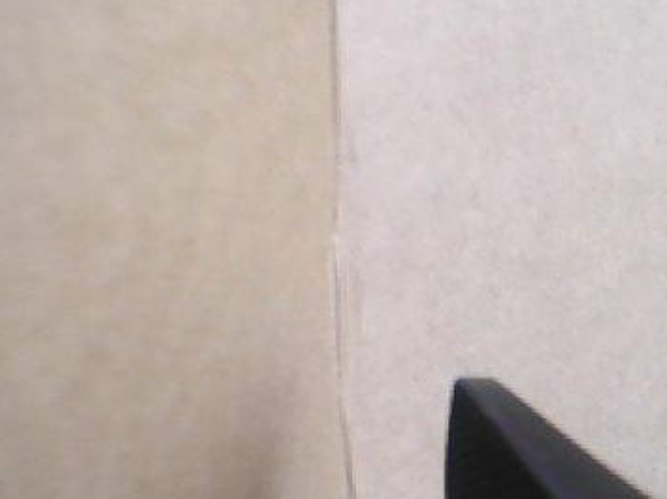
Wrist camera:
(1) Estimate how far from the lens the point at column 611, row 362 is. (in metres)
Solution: 0.228 m
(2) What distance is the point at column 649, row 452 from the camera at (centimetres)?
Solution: 24.2 cm
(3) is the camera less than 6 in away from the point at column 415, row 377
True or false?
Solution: False
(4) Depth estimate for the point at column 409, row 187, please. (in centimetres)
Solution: 18.7 cm
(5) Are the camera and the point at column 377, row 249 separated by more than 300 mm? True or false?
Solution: False
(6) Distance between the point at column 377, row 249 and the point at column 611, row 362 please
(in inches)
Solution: 2.9 in
